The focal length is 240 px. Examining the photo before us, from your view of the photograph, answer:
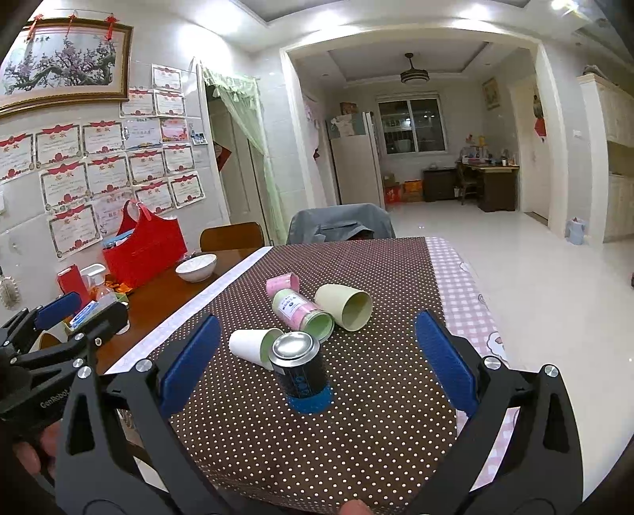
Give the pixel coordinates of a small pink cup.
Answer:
(279,284)

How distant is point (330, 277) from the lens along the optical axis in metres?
0.66

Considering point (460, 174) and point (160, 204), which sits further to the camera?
point (460, 174)

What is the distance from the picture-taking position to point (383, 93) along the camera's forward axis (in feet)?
13.48

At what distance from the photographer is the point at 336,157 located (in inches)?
148.79

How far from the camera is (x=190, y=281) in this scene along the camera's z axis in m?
0.78

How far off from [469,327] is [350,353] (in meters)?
0.22

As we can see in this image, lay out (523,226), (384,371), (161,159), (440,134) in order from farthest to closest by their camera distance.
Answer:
(440,134), (523,226), (161,159), (384,371)

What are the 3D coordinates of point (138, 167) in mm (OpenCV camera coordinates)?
(-969, -416, 1016)

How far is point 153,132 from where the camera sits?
1088 mm

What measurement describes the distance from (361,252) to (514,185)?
363.8 centimetres

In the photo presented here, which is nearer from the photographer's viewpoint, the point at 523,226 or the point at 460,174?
the point at 523,226

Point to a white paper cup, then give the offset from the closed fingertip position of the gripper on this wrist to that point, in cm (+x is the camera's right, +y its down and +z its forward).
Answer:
(254, 349), offset (-10.1, 12.7, 22.1)

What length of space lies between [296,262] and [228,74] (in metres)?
2.02

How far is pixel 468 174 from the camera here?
3.60 m

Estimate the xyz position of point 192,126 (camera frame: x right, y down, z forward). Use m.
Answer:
(-0.879, -0.828, 1.406)

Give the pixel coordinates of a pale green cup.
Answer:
(345, 305)

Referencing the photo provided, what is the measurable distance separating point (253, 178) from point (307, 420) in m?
2.51

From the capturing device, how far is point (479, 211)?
314.6 centimetres

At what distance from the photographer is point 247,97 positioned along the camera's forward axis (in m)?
2.00

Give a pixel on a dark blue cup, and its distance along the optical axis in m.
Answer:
(303, 374), 0.251 m

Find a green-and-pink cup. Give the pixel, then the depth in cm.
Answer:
(303, 313), 41.2 cm
